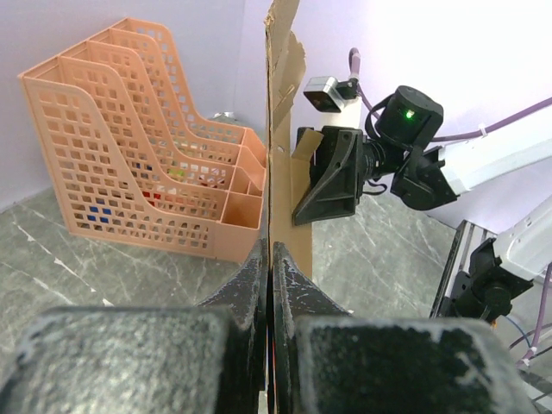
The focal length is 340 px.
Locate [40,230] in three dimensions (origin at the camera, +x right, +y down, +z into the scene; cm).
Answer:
(-40.1, 3.7, 57.0)

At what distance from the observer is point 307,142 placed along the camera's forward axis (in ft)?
1.34

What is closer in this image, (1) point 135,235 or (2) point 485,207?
(1) point 135,235

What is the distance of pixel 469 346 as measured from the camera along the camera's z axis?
32 millimetres

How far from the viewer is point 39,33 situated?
20.59 inches

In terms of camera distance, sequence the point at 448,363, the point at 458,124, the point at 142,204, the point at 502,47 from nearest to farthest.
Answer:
the point at 448,363
the point at 142,204
the point at 502,47
the point at 458,124

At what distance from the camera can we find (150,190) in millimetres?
608

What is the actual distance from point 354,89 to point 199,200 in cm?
34.2

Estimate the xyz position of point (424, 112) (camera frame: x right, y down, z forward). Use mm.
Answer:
(180, -116, 403)

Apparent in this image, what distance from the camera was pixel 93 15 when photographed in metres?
0.58

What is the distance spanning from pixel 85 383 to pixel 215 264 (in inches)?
22.19

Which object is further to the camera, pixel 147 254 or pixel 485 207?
pixel 485 207

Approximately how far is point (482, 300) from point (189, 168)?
0.56m

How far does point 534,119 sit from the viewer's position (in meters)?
0.37

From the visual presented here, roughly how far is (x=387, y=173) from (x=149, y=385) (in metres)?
0.47

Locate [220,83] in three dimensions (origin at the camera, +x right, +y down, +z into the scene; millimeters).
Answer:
(-154, -354, 947)

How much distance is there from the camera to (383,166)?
0.45 metres

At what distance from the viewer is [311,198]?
382 mm

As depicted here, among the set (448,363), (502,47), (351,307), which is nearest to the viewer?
(448,363)

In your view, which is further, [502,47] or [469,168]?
[502,47]

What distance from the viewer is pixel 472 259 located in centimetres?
54.7

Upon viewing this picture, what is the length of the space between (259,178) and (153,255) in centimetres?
27.6

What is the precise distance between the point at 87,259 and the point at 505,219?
862 mm
